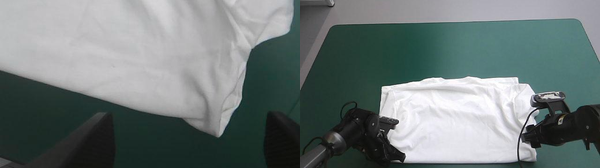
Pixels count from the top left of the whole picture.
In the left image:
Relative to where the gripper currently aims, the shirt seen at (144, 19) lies 0.03 metres left and 0.02 metres up.
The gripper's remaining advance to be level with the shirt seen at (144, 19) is 0.13 metres.
